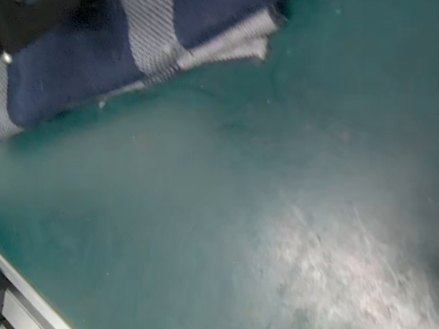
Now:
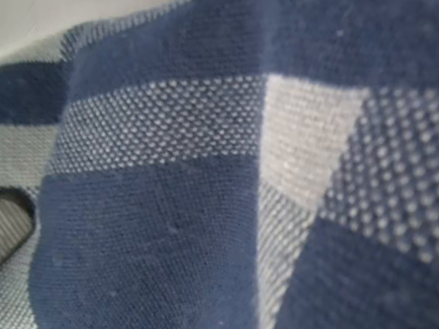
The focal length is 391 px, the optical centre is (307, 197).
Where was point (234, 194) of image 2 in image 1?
out of view
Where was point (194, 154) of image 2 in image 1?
out of view
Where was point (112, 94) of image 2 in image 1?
out of view
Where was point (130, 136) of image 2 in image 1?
out of view
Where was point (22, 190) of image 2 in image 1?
out of view
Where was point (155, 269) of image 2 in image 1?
out of view
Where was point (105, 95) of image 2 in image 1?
out of view
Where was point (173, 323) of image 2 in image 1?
out of view
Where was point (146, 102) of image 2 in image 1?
out of view
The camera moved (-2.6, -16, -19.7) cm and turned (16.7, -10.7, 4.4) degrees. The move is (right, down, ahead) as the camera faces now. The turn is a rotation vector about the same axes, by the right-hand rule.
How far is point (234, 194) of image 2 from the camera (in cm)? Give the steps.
Same point in image 1: out of view, so can't triangulate
Estimated depth ~ 10.8 cm
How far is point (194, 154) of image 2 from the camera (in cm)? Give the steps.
Same point in image 1: out of view, so can't triangulate
Estimated depth ~ 11.3 cm
